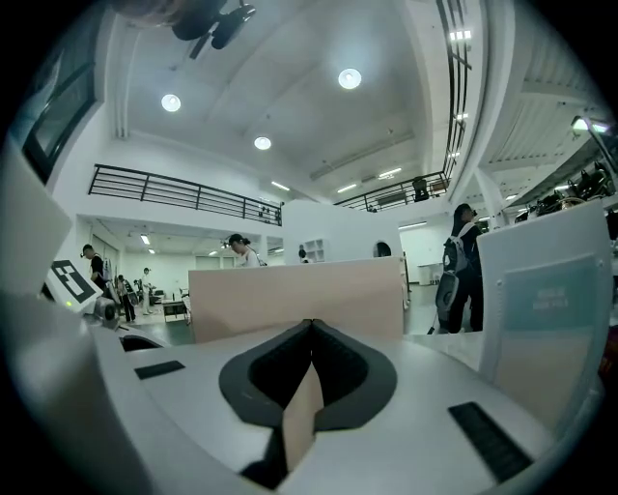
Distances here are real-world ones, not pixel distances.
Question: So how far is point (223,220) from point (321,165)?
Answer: 5.2 m.

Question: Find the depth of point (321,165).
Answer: 6.5 m.

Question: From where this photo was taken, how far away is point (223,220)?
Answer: 3.9 m.

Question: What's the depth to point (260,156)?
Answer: 5.2 m.

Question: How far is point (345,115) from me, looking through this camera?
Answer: 3.9 m.

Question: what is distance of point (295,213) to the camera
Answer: 5.1 m.

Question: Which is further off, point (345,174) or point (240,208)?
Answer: Point (345,174).

